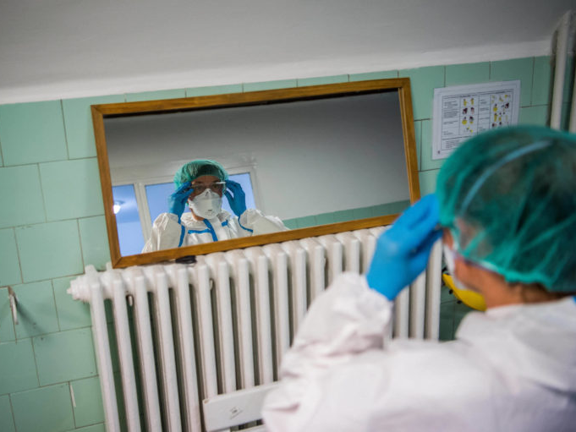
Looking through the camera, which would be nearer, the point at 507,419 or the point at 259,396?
the point at 507,419

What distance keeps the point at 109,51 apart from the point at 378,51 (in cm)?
85

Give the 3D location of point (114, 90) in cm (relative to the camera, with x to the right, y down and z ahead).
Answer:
(-51, -37, 126)

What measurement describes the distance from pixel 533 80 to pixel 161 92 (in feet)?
4.50

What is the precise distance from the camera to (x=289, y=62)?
1375 mm

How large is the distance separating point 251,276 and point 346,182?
0.46 meters

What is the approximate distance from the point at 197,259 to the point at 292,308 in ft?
1.21

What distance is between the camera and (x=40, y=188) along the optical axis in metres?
1.26

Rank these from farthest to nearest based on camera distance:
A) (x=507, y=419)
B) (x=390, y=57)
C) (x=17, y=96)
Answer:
(x=390, y=57) → (x=17, y=96) → (x=507, y=419)

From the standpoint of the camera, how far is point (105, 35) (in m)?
1.17

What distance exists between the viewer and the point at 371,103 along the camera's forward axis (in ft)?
4.74

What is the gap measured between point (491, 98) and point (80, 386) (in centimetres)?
176

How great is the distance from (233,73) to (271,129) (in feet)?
0.69

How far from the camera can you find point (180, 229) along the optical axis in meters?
1.33

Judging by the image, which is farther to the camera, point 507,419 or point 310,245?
point 310,245

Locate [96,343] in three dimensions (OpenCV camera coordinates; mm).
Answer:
(-547, 366, 1225)

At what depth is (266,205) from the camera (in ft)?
4.52

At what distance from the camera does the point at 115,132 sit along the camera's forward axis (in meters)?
1.25

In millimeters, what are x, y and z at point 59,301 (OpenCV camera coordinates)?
(-714, 267, 1341)

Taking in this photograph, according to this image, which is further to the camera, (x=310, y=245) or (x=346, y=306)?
(x=310, y=245)

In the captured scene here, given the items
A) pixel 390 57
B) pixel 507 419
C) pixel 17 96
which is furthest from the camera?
pixel 390 57

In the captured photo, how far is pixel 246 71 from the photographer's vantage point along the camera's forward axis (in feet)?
4.41

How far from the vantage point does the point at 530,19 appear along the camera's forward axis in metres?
1.48
